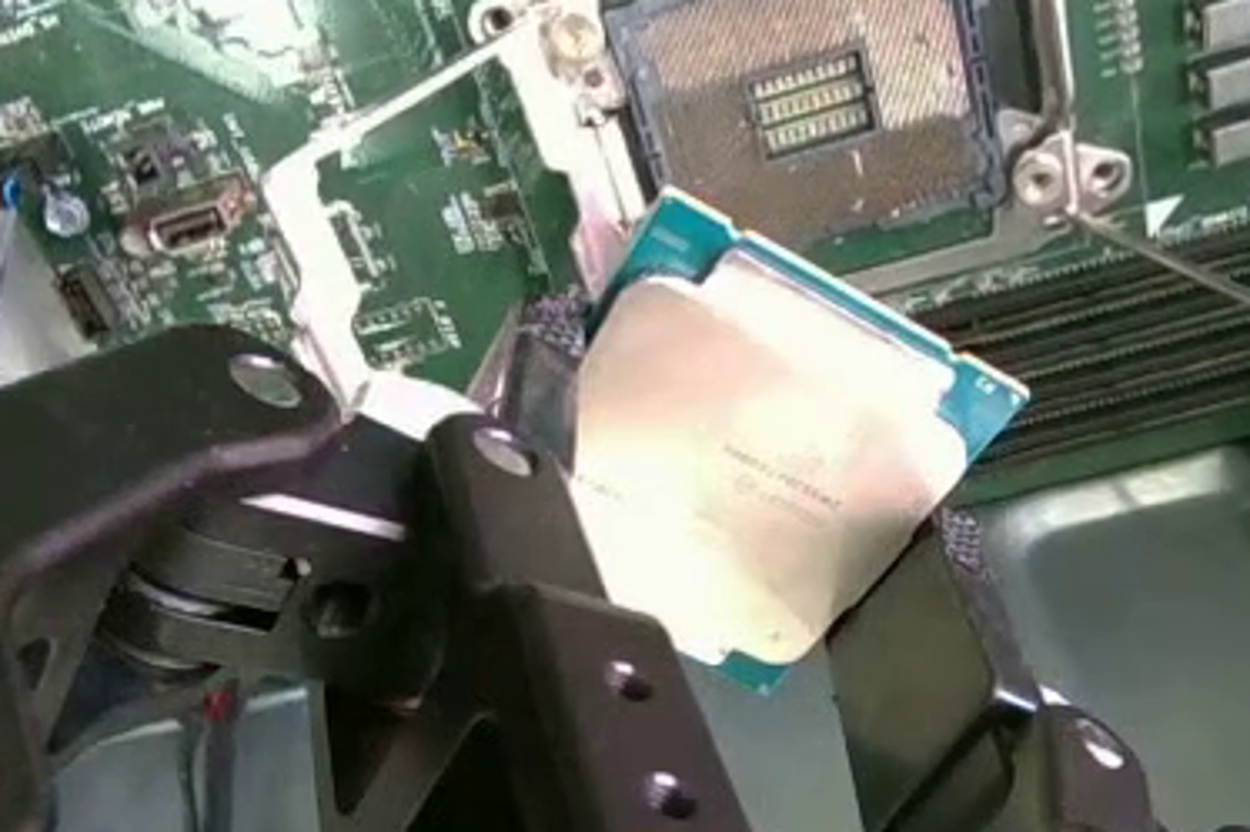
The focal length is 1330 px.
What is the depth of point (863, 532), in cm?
15.4
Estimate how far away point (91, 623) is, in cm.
9.4
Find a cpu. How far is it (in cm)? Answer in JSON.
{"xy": [783, 472], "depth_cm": 15.0}
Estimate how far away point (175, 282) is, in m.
0.249
